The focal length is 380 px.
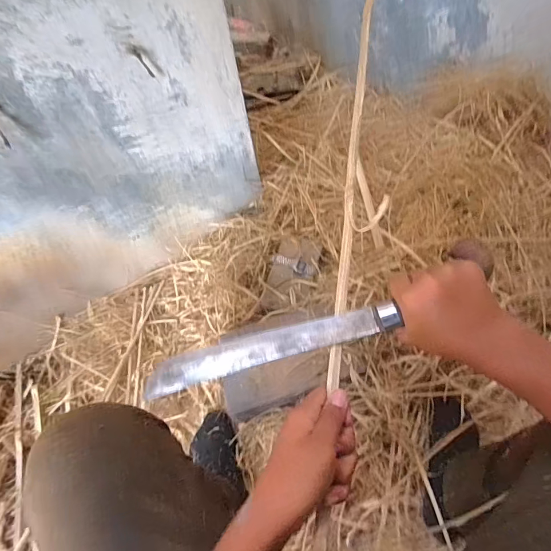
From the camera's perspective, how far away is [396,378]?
0.72 m

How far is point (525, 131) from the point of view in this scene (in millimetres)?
880

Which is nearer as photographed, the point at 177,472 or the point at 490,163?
the point at 177,472

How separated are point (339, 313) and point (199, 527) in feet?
0.82

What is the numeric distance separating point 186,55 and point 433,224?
60.9 centimetres

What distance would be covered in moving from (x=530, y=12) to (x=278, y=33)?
3.665ft

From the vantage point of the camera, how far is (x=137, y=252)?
0.95 m

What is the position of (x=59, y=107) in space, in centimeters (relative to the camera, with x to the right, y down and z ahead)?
(-34.9, -27.7, 66.7)

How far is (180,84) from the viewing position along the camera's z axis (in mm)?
743

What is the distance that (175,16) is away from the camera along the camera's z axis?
660 mm

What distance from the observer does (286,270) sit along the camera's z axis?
3.016 ft

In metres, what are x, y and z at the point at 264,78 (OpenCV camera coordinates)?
(-0.033, -0.820, 1.588)

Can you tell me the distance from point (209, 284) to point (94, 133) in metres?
0.37

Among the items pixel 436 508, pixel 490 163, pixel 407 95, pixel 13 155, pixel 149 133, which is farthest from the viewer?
pixel 407 95

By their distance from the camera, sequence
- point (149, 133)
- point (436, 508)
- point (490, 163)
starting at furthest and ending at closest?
point (490, 163) → point (149, 133) → point (436, 508)

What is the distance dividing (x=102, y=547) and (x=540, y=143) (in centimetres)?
110.7

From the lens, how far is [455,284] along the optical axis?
13.77 inches

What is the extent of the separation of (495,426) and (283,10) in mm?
1721

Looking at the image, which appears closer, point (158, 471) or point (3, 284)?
point (158, 471)

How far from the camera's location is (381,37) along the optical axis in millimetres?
1235

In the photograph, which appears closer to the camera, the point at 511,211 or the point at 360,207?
the point at 511,211

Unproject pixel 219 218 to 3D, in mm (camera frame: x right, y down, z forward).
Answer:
(-136, -148, 1008)

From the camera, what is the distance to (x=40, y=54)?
0.61 metres
